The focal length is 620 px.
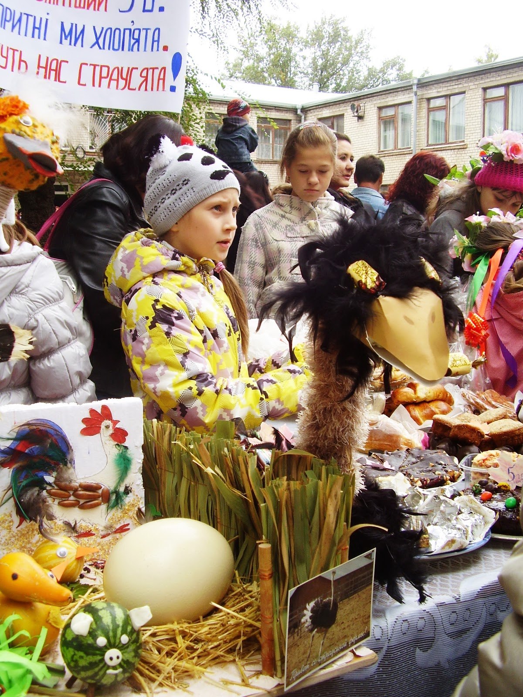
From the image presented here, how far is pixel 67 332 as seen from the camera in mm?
1604

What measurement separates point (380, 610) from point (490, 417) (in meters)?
0.97

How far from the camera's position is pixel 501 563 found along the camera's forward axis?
4.13 feet

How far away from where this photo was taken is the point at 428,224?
3.81m

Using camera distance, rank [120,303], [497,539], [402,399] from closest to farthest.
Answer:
[497,539] → [120,303] → [402,399]

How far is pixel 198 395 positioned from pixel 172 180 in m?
0.55

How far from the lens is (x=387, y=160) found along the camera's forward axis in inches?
703

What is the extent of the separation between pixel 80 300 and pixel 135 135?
2.42 feet

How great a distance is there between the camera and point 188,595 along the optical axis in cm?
93

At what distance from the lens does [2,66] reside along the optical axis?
1966 millimetres

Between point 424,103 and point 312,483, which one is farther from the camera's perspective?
point 424,103

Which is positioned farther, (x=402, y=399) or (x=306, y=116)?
(x=306, y=116)

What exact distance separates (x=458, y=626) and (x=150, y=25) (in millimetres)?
2184

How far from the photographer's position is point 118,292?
1.57 meters

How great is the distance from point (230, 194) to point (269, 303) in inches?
21.9

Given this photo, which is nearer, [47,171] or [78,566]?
[78,566]

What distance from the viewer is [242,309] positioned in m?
1.81

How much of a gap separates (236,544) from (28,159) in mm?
920

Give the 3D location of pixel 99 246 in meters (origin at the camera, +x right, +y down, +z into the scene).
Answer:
(-0.52, -0.33, 1.99)

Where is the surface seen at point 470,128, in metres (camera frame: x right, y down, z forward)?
(5.41, -5.68, 15.98)

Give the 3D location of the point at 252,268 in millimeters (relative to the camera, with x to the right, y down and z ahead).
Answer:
(-39, -347, 2682)

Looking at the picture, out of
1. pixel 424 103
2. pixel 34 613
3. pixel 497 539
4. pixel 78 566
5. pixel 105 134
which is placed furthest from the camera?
pixel 424 103

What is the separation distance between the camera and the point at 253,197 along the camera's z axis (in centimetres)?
360
